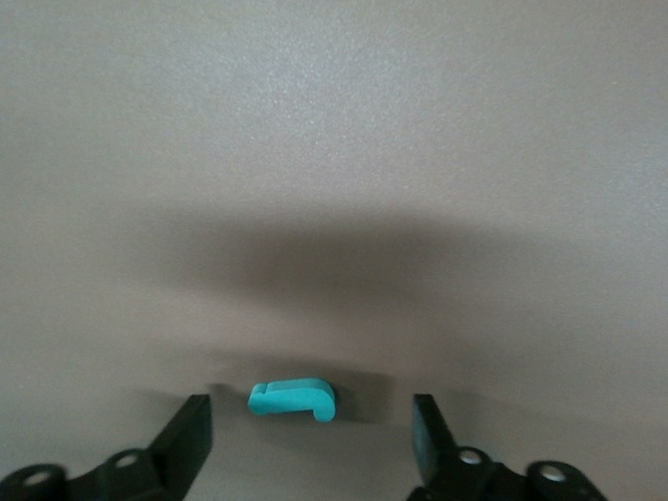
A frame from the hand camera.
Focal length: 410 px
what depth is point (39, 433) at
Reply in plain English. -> Somewhere near 16.3 cm.
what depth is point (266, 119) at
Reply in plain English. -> Somewhere near 14.1 cm.
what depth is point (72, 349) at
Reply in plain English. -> Somewhere near 15.7 cm.
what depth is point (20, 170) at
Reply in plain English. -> Somewhere near 14.4 cm.
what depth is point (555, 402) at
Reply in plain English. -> Somewhere near 16.3 cm.
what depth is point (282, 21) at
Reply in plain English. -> Somewhere near 13.5 cm.
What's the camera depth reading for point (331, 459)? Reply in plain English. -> Its depth is about 16.8 cm.
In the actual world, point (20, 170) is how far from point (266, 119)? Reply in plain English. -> Just about 9.1 cm.
